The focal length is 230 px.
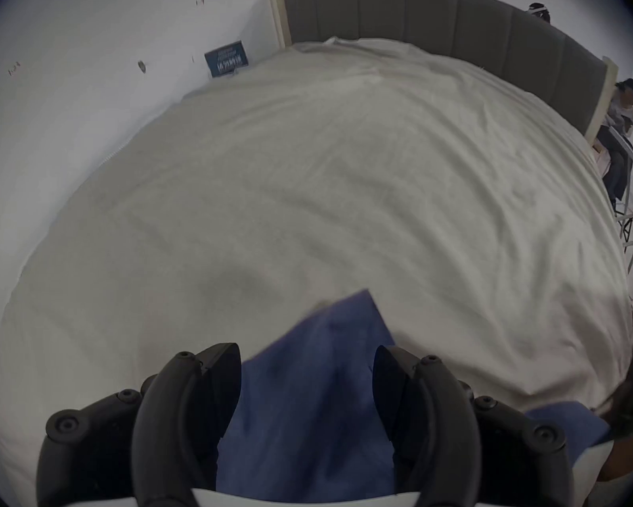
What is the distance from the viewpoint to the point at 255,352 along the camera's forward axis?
12.9 centimetres

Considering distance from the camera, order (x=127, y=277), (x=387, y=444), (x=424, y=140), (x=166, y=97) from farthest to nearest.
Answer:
(x=166, y=97), (x=424, y=140), (x=127, y=277), (x=387, y=444)

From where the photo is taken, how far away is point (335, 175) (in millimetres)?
205

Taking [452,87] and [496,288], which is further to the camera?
[452,87]

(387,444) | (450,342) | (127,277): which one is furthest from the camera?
(127,277)

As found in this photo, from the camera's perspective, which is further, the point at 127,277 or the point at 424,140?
the point at 424,140

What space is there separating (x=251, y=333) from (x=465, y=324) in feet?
0.472

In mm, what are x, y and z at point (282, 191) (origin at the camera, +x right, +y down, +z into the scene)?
(-31, -57, 199)

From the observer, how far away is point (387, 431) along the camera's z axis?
79 mm

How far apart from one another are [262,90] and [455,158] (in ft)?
1.208

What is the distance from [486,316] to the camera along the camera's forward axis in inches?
5.03

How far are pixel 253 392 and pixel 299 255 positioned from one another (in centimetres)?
9.9

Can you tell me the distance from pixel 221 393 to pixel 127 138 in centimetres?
73.5

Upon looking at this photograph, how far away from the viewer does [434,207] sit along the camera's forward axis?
179 mm

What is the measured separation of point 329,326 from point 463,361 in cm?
9.3

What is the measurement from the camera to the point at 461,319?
12.9 centimetres

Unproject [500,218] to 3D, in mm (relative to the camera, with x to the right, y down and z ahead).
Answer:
(179, -33, 170)

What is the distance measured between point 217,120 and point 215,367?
372mm

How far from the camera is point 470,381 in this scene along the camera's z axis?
10.8cm

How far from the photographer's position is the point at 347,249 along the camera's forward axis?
0.163 meters

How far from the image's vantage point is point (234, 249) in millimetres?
170

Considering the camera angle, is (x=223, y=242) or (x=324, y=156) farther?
(x=324, y=156)

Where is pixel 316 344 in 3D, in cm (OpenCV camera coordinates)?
(0.0, 5.5, 12.9)
